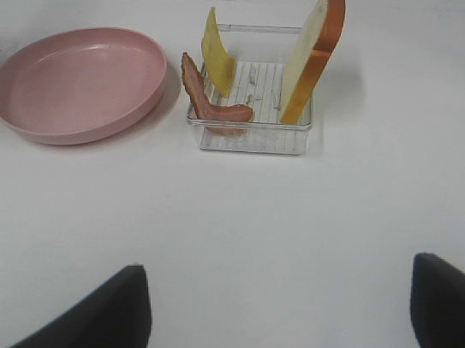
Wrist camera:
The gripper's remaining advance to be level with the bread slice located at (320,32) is 34cm.
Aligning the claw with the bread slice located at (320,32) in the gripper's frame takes 5cm right and 5cm up.
